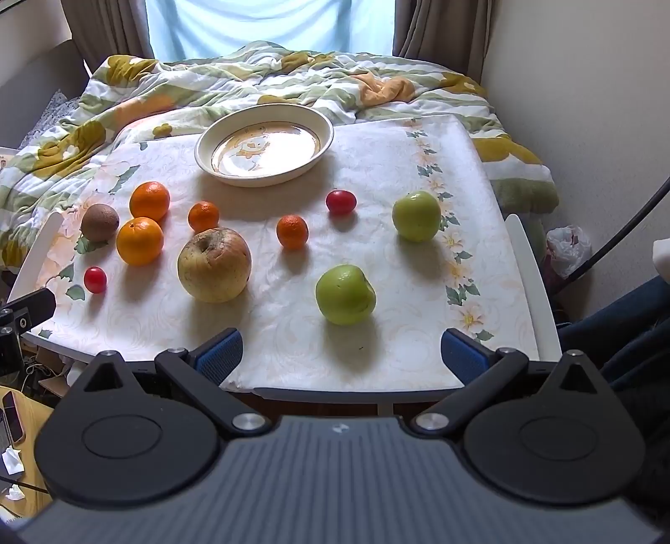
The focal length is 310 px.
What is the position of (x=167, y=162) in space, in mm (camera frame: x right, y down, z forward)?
(-267, -147, 420)

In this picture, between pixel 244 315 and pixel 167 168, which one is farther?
pixel 167 168

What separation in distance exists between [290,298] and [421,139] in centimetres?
33.0

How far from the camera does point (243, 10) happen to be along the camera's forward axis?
113.0cm

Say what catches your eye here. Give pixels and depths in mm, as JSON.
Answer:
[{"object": "green apple", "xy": [346, 294], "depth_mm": 247}]

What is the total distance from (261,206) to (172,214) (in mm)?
119

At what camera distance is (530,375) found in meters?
0.076

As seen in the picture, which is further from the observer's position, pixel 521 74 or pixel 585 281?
pixel 521 74

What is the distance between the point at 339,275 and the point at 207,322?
0.134m

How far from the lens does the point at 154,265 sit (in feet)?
1.014

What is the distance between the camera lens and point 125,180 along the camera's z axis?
400mm

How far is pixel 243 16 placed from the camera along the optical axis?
3.809 ft

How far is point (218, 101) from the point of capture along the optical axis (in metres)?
0.856

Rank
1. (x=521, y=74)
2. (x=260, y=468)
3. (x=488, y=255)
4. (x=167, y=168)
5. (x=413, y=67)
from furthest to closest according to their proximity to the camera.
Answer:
(x=413, y=67), (x=521, y=74), (x=167, y=168), (x=488, y=255), (x=260, y=468)

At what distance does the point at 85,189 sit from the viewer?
38.3 centimetres

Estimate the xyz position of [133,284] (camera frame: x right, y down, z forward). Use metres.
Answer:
(-0.230, 0.030, 0.294)

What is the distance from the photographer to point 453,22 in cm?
105.4

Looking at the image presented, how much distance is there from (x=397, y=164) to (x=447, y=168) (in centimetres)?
7.4
